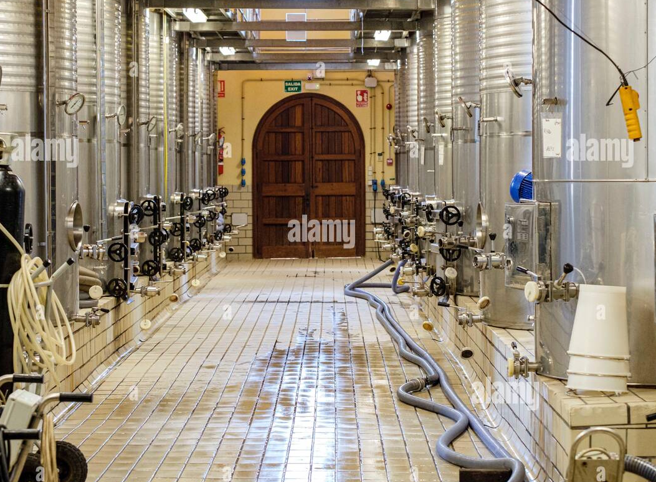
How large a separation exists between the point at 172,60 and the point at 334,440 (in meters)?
8.14

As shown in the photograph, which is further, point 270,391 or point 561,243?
point 270,391

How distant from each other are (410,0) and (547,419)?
7218 mm

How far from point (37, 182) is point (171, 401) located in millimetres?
1685

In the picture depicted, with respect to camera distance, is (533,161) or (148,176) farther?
(148,176)

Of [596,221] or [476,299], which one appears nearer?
[596,221]

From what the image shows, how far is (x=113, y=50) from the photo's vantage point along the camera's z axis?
30.2ft

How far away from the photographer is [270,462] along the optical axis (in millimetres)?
5152

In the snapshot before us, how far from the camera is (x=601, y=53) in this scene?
15.3ft

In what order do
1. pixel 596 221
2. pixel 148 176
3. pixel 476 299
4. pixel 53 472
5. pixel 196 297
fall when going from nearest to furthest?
pixel 53 472, pixel 596 221, pixel 476 299, pixel 148 176, pixel 196 297

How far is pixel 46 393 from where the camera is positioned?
231 inches

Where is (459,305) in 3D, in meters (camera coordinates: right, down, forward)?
(1.12, 0.55, 8.52)

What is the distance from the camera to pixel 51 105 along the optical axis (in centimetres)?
667

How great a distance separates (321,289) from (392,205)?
235 cm

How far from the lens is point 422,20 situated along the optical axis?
1230 cm

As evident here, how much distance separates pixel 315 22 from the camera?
41.1ft

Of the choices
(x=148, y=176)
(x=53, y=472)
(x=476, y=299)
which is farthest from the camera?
(x=148, y=176)

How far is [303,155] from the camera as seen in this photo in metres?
19.4

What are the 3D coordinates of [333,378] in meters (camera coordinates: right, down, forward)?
(0.04, 1.03, 7.45)

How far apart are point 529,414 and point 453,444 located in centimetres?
58

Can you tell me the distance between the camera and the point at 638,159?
14.9ft

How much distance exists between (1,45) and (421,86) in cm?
642

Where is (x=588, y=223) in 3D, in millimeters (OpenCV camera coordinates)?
(1223, -80, 4694)
